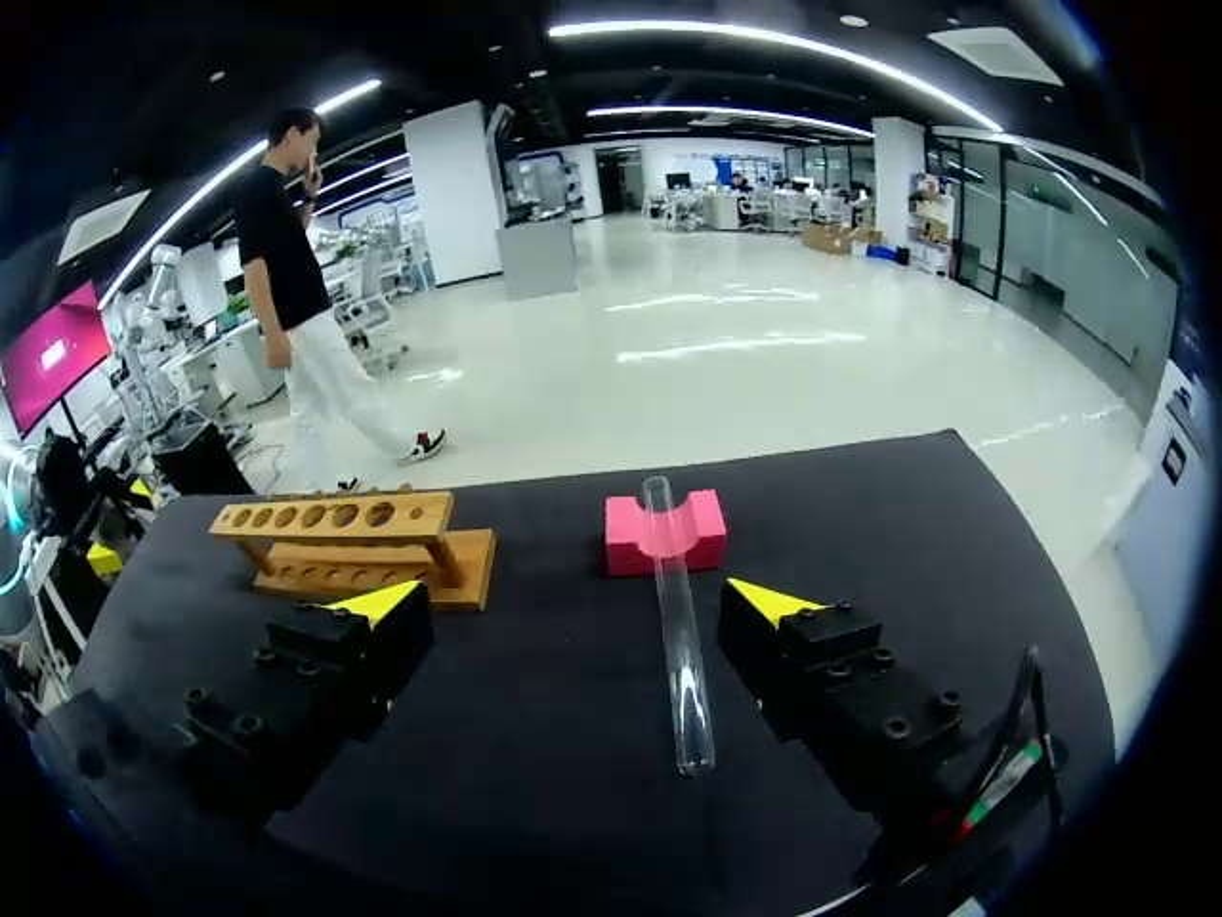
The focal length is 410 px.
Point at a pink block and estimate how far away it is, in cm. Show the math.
Location: (697, 533)
Edges: (606, 537), (724, 528)
Span in the image = √((724 - 606)² + (537 - 528)²) = 118 px
Physical span ≈ 7.7 cm
Depth = focal length · physical span / span in the image = 410 · 7.7 / 118 = 26.8 cm
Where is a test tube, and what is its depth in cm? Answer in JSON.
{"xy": [680, 639], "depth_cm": 22.2}
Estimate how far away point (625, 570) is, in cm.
26.7
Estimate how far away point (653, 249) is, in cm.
464.6
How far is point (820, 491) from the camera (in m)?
0.31
